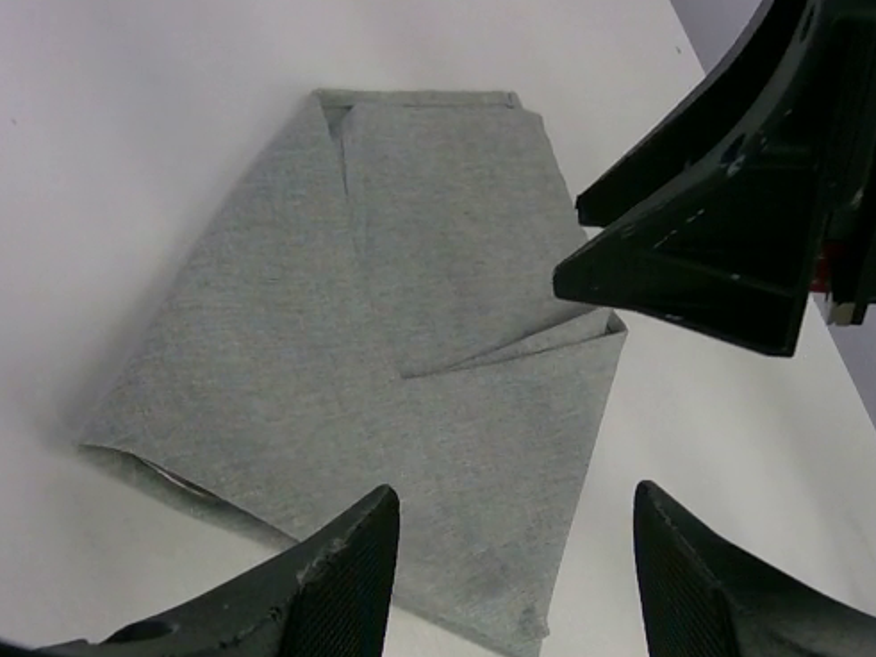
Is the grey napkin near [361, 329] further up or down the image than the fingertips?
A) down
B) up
B)
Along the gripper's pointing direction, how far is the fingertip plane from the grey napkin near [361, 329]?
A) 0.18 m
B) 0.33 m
A)
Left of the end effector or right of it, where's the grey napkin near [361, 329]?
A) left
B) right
A)
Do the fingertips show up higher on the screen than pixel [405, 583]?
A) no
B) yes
B)
